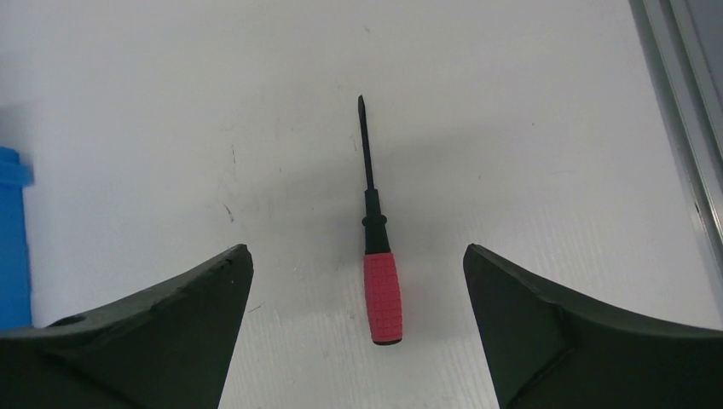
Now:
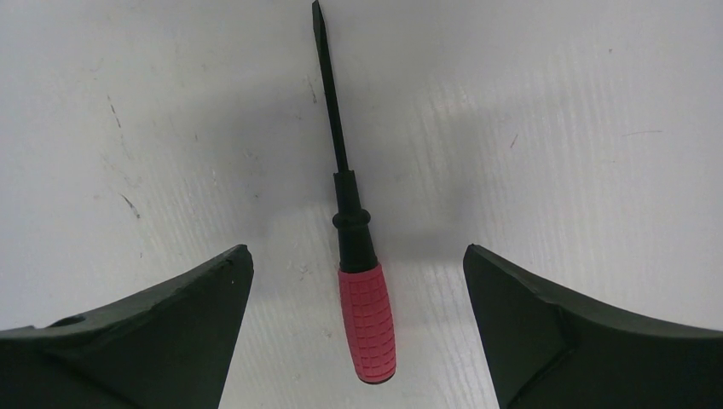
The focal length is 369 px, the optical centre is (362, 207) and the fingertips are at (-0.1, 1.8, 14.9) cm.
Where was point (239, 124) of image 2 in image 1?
[308, 162]
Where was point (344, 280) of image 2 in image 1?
[367, 259]
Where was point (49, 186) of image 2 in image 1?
[179, 197]
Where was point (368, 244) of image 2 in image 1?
[384, 237]
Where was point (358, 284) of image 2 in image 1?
[377, 261]
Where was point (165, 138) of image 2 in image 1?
[261, 169]
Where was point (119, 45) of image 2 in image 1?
[245, 117]
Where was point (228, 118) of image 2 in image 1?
[302, 158]
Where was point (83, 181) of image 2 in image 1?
[202, 195]
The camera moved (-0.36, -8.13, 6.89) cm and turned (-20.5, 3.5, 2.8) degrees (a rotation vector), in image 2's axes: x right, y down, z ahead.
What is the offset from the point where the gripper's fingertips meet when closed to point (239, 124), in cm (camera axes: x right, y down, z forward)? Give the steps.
Match in image 1: (308, 162)
Lens distortion: small
With the camera's turn undone = (308, 162) rotated by (20.5, -3.5, -2.8) degrees = (271, 18)
Shift in y = 18 - 124 = -106 px
Pixels from centre = 18 - 207 = -189 px
Depth = (focal length · move down - pixels from centre · move ahead) / shift = (369 · (-8.13) - (-189) · 6.89) / (-106) = (-2999.97 - (-1302.21)) / (-106) = -1697.76 / (-106) = 16.0 cm
Right of the camera = (x - centre x) · depth / focal length = (239 - 362) · 16.0 / 369 = -5.3 cm
Down from the camera = (y - centre y) · depth / focal length = (124 - 207) · 16.0 / 369 = -3.6 cm
Offset = (right, down, depth) - fingertips = (-5.3, -3.6, 16.0) - (-0.1, 1.8, 14.9) = (-5.2, -5.4, 1.1) cm
Would the fingertips close on that exact spot? no
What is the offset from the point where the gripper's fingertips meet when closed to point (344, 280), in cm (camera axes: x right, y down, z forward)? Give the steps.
Match in image 1: (367, 259)
Lens distortion: small
With the camera's turn undone = (367, 259) rotated by (20.5, -3.5, -2.8) degrees = (343, 126)
Shift in y = 126 - 280 = -154 px
Pixels from centre = 126 - 207 = -81 px
Depth = (focal length · move down - pixels from centre · move ahead) / shift = (369 · (-8.13) - (-81) · 6.89) / (-154) = (-2999.97 - (-558.09)) / (-154) = -2441.88 / (-154) = 15.9 cm
Right of the camera = (x - centre x) · depth / focal length = (344 - 362) · 15.9 / 369 = -0.8 cm
Down from the camera = (y - centre y) · depth / focal length = (280 - 207) · 15.9 / 369 = 3.1 cm
Offset = (right, down, depth) - fingertips = (-0.8, 3.1, 15.9) - (-0.1, 1.8, 14.9) = (-0.7, 1.3, 1.0) cm
Would the fingertips close on that exact spot? maybe
